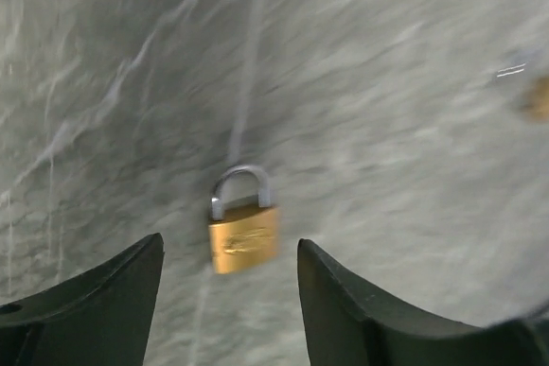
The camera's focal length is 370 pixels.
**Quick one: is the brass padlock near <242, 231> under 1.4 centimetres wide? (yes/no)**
No.

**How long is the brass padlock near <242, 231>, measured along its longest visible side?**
5.6 centimetres.

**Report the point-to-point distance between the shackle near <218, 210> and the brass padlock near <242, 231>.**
1.7 centimetres.

